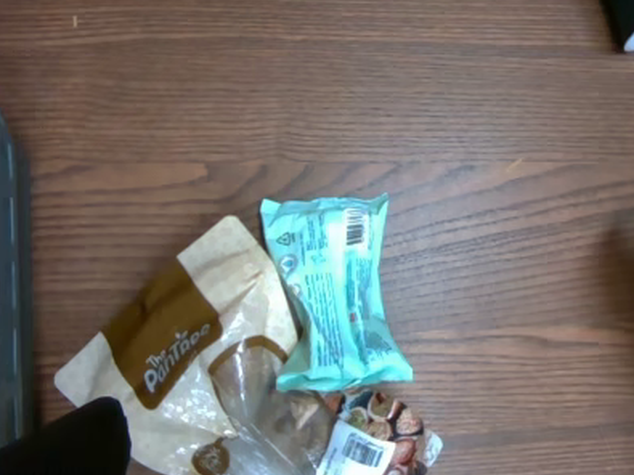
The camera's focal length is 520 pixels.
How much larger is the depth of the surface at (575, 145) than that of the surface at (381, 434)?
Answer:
The surface at (575, 145) is farther by 56 millimetres.
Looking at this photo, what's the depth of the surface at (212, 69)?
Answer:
The camera is 373 millimetres from the surface at (212, 69).
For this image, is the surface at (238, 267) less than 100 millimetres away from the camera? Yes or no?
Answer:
No
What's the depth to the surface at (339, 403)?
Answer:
The camera is 329 millimetres from the surface at (339, 403).
